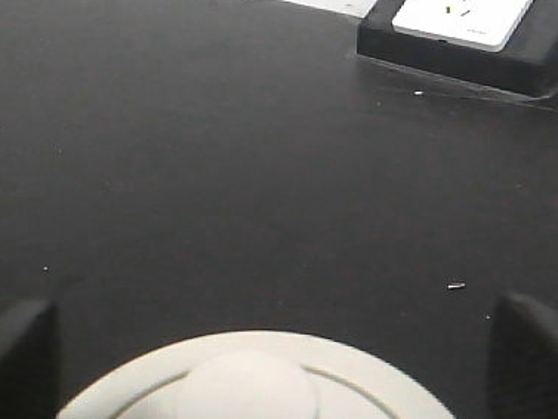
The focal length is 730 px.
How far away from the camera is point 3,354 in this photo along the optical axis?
10.1cm

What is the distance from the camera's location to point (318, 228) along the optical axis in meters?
0.339

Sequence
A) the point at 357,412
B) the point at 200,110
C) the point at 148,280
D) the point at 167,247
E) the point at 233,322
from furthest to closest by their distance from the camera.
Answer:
the point at 200,110
the point at 167,247
the point at 148,280
the point at 233,322
the point at 357,412

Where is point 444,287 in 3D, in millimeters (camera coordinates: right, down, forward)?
(67, 32, 299)

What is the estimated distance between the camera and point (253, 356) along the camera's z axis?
0.118 metres

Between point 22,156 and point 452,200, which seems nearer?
point 452,200

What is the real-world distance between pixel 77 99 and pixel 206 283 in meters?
0.232

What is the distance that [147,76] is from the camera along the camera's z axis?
1.715ft

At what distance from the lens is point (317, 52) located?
0.562 m

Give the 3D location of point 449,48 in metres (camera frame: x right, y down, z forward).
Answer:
(0.118, -0.112, 0.500)

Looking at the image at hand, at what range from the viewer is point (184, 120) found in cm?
45.1

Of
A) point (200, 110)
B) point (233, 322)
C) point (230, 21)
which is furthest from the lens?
point (230, 21)

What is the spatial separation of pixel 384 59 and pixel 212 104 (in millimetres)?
146

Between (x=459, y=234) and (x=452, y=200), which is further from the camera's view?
(x=452, y=200)

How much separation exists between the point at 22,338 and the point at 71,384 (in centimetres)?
15.6

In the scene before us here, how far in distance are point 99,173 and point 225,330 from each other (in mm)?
152

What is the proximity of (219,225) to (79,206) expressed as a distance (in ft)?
0.240

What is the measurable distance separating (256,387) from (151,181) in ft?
0.921

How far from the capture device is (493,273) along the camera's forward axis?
0.307 metres

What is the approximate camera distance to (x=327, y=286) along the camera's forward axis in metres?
0.300

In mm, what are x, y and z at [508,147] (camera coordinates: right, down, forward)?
(130, -35, 412)

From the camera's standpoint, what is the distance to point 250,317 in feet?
0.929

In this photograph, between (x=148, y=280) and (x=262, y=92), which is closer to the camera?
(x=148, y=280)
